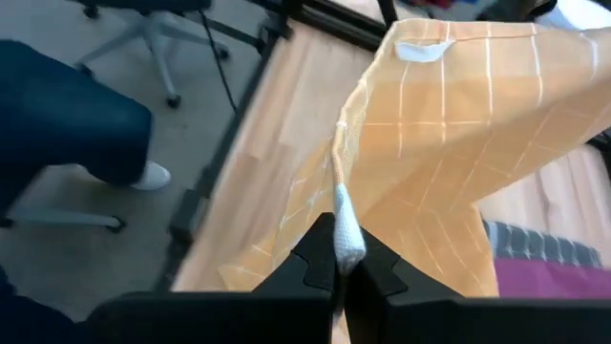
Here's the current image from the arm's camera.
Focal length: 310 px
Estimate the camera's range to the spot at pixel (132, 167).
Relative to the camera, the spot at pixel (132, 167) sits at a depth of 82.7 cm.

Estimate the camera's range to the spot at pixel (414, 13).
Relative to the camera, the spot at pixel (414, 13) sits at a depth of 66.7 cm.

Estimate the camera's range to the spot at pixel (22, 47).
Relative to the camera, the spot at pixel (22, 47) sits at a depth of 57.9 cm.

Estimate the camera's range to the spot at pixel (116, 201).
Relative to the camera, the spot at pixel (116, 201) sits at a depth of 108.5 cm.

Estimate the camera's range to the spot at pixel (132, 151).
Relative to the camera, the spot at pixel (132, 151) sits at a depth of 71.5 cm.

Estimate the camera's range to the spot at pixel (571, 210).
Relative to the camera, the spot at pixel (571, 210) sits at a depth of 55.2 cm.

